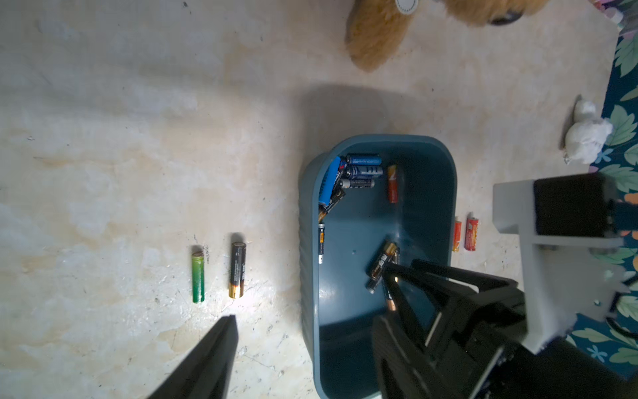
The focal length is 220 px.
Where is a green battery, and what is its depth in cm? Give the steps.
Location: (198, 256)
Edge pixels: (198, 251), (198, 302)
Size in the image = 302 − 251 = 51 px
Real size ≈ 4.5 cm
Distance = focal length × real size / size in the image = 220 × 4.5 / 51 = 19.4 cm
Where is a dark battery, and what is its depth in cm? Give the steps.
Location: (238, 248)
Edge pixels: (235, 298), (238, 242)
Size in the image = √((238 − 235)² + (298 − 242)²) = 56 px
Real size ≈ 5.2 cm
Distance = focal length × real size / size in the image = 220 × 5.2 / 56 = 20.4 cm
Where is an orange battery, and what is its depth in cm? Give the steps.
Location: (473, 222)
Edge pixels: (469, 250), (472, 217)
Size in the image = √((472 − 469)² + (250 − 217)²) = 33 px
Real size ≈ 5.0 cm
Distance = focal length × real size / size in the image = 220 × 5.0 / 33 = 33.3 cm
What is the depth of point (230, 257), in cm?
21.8
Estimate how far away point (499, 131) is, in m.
0.35
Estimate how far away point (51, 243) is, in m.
0.17
